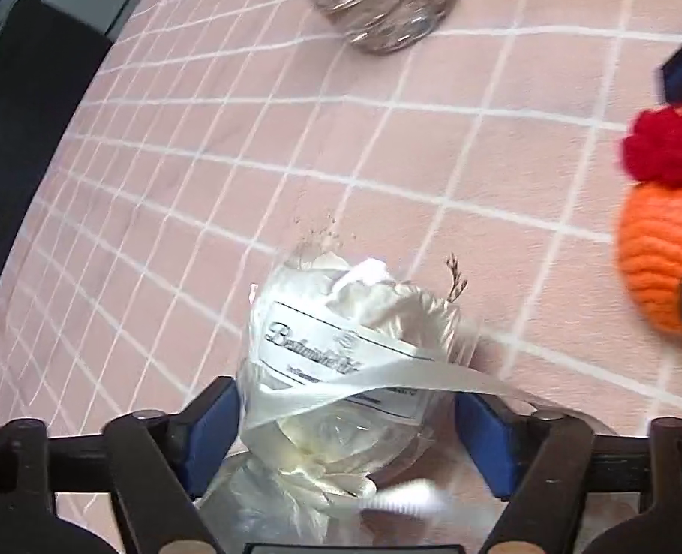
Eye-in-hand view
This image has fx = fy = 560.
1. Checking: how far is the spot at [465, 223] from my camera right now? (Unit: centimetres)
17.0 cm, roughly.
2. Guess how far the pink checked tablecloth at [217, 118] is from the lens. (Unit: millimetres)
296 mm or so.
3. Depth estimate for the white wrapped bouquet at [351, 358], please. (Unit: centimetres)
Close to 12.2 cm.
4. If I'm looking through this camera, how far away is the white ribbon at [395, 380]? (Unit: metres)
Close to 0.111 m.
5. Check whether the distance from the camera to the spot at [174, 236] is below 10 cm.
no
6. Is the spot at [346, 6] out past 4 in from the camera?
yes
